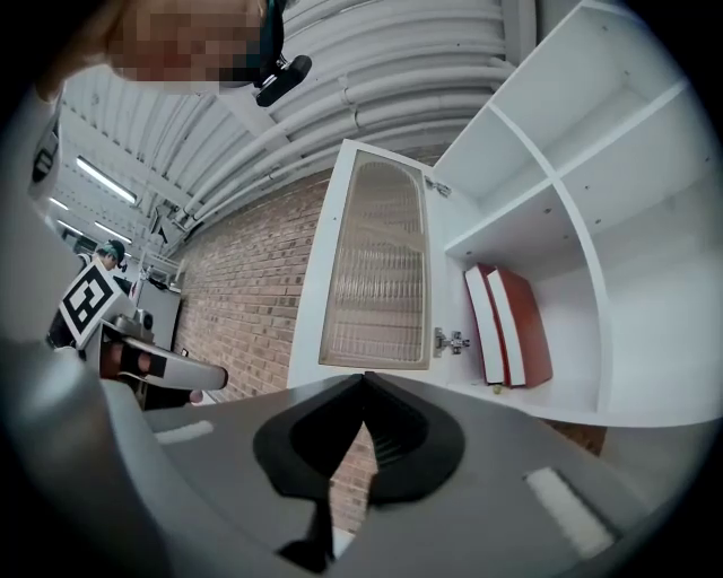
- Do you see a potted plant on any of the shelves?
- No, there is no potted plant on the shelves.
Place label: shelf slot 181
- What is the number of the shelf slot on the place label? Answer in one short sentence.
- The place label says shelf slot 181.
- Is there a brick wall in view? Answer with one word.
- Yes
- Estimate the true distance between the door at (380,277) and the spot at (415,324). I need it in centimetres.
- 11.6 cm
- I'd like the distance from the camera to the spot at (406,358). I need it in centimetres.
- 29.8 cm
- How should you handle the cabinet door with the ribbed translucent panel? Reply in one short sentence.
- Hold it by its white frame and swing it gently on its hinges, without pressing on the panel.
